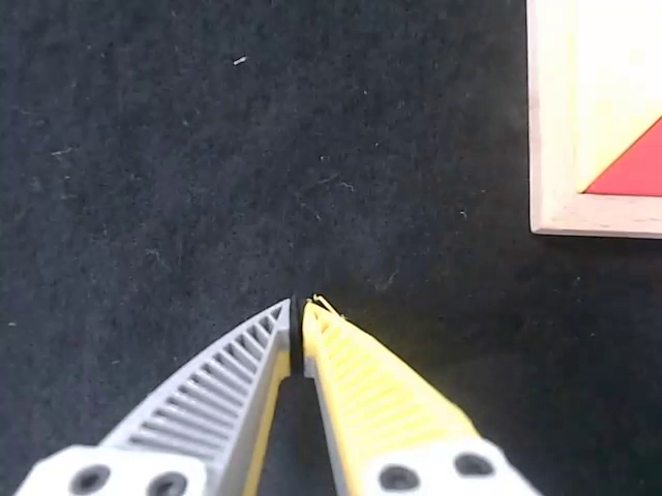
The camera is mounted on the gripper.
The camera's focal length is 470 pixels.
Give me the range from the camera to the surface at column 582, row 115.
140 mm from the camera.
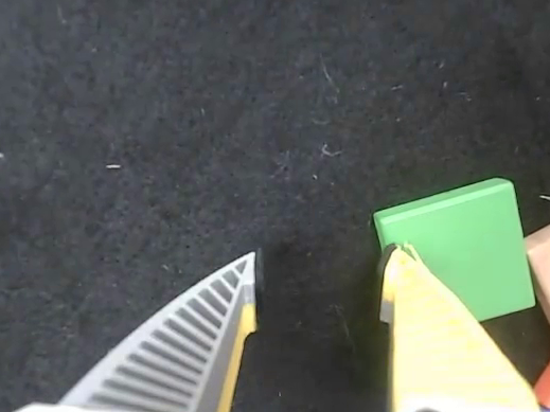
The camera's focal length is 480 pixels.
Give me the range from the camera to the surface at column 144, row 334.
95 mm from the camera.
